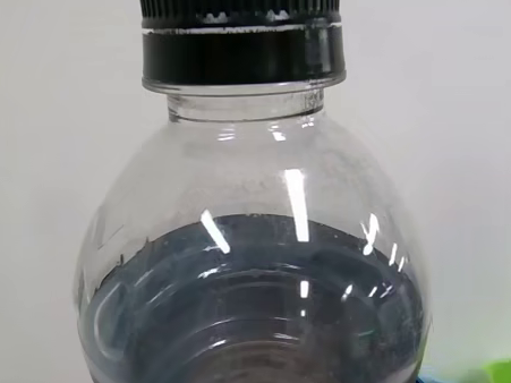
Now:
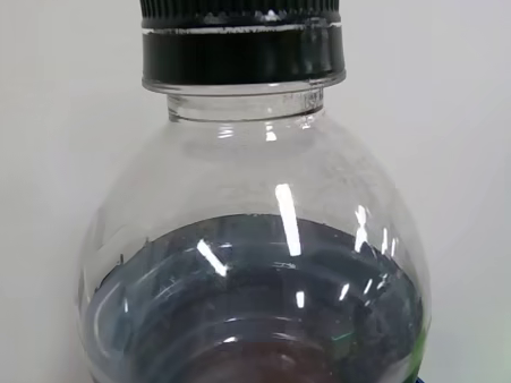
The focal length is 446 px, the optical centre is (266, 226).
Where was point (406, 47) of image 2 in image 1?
[380, 130]
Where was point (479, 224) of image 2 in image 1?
[424, 239]
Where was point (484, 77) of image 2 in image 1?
[426, 149]
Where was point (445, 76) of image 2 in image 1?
[402, 147]
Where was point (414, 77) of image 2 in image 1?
[384, 146]
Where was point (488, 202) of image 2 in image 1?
[430, 225]
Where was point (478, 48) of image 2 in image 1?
[422, 133]
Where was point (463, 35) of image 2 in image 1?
[413, 126]
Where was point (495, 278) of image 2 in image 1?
[436, 277]
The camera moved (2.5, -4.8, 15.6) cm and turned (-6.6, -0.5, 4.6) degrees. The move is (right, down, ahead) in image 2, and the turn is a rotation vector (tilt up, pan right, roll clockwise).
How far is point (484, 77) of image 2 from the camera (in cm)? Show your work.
Same point in image 1: (426, 149)
Lens distortion: small
Without the rotation = (426, 149) rotated by (6.6, 0.5, -4.6) degrees = (426, 81)
Disparity in x = 426 - 484 = -58 px
Pixels from centre = 426 - 266 = 160 px
Depth = (focal length * move right - pixels from centre * move ahead) / disparity = (446 * 2.5 - 160 * 15.6) / (-58) = (1115 - 2496) / (-58) = -1381 / (-58) = 23.8 cm
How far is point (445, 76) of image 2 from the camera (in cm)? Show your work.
Same point in image 1: (402, 147)
Lens distortion: small
Without the rotation = (402, 147) rotated by (6.6, 0.5, -4.6) degrees = (401, 81)
Disparity in x = 401 - 445 = -44 px
Pixels from centre = 401 - 266 = 135 px
Depth = (focal length * move right - pixels from centre * move ahead) / disparity = (446 * 2.5 - 135 * 15.6) / (-44) = (1115 - 2106) / (-44) = -991 / (-44) = 22.5 cm
